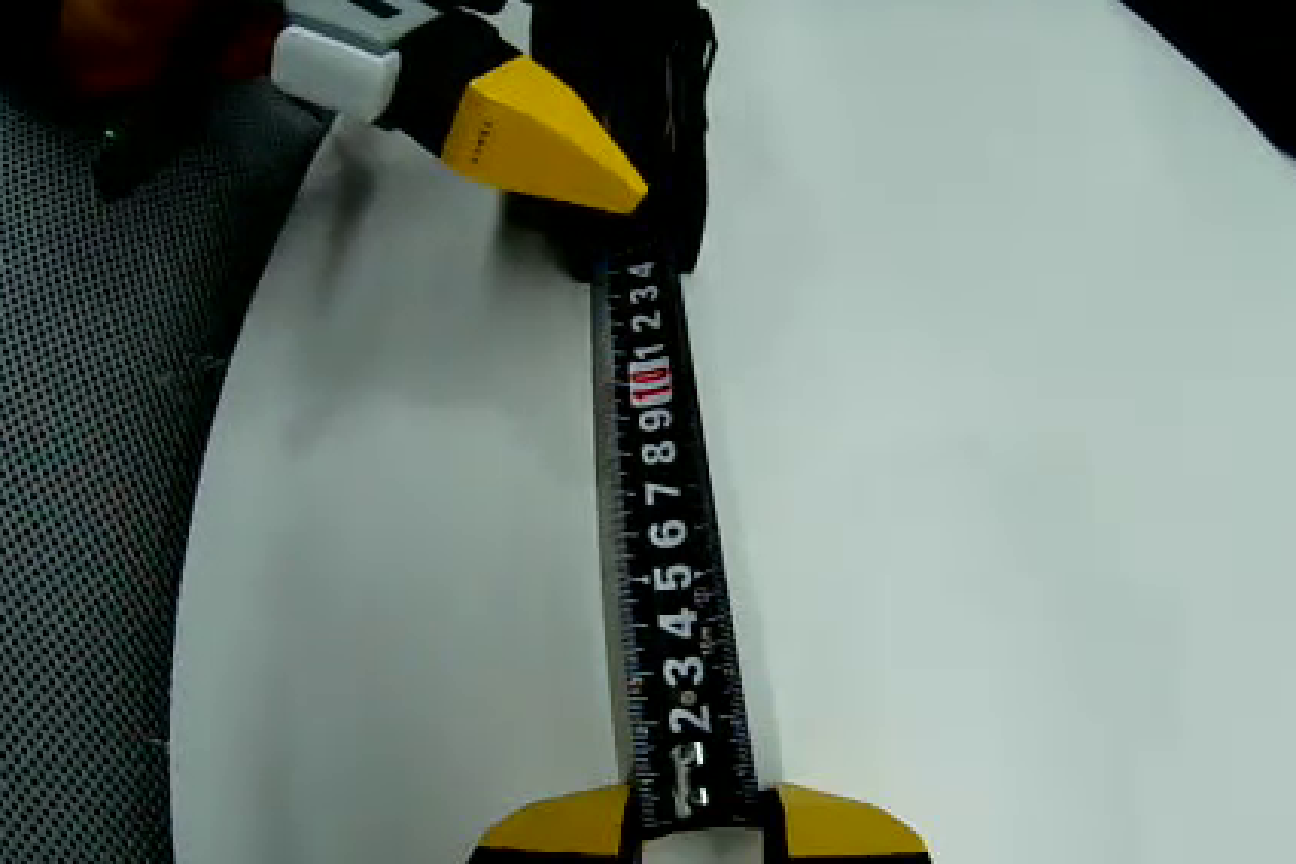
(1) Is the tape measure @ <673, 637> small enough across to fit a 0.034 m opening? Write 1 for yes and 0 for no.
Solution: 1
